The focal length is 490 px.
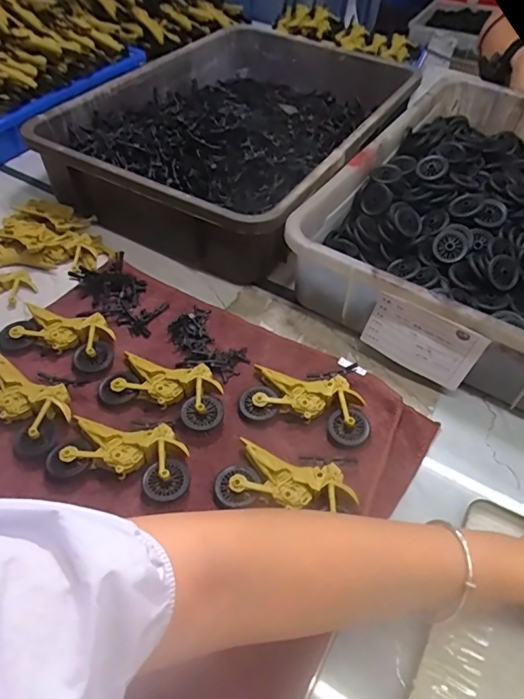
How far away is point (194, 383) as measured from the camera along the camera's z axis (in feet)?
1.45

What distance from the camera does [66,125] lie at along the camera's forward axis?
2.040 feet

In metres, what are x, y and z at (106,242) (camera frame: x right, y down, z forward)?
(-0.194, -0.134, 0.607)

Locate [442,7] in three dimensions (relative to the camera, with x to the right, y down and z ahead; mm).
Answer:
(750, -1422, 2028)

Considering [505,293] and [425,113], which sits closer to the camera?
[505,293]

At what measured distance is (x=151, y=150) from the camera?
610 millimetres

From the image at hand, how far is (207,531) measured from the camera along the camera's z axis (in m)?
0.26

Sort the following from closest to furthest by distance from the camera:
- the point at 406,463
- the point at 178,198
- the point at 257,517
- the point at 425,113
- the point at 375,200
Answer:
the point at 257,517 → the point at 406,463 → the point at 178,198 → the point at 375,200 → the point at 425,113

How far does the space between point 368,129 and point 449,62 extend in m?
1.55

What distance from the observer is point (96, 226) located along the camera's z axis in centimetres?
62.4

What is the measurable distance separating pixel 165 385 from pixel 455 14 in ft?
7.68

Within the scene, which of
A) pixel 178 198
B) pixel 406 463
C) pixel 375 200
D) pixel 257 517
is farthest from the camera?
pixel 375 200

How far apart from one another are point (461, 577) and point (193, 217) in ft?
1.33

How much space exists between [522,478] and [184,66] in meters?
0.74

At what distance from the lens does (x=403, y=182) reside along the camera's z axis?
600mm

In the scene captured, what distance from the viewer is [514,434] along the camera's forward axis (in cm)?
45.5

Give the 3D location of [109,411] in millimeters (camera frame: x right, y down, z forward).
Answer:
(-139, 56, 442)

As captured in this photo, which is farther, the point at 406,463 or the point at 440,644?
the point at 406,463

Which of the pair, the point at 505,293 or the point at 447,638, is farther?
the point at 505,293

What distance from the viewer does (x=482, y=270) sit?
1.672ft

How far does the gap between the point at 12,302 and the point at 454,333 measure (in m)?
0.46

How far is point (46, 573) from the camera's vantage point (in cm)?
18.8

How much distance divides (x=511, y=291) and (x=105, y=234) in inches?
18.79
